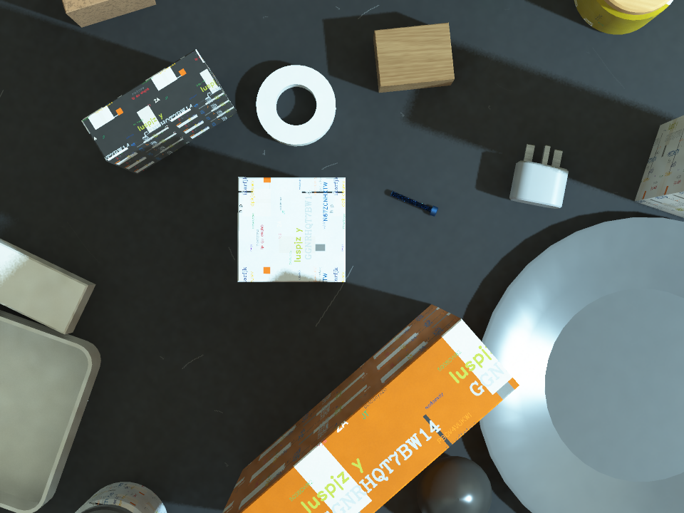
**Question:** How far away from the viewer does the box at (291, 229) sit (metres)? Format: JSON
**Answer:** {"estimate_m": 1.04}

**Question:** Guess how far the ball at (454, 487) is from the lens. [metres] Format: JSON
**Answer:** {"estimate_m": 1.19}

**Question:** What's the distance to the block at (413, 57) from the camera position (metres)? Format: JSON
**Answer:** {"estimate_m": 1.20}

**Question:** What's the depth to the surface at (59, 353) (metres)? Format: JSON
**Answer:** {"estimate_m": 1.24}

**Question:** What's the depth to the surface at (382, 234) (metres)? Format: JSON
**Answer:** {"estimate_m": 1.24}

**Question:** distance camera the surface at (640, 476)
[metres] Format: JSON
**Answer:** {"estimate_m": 1.24}

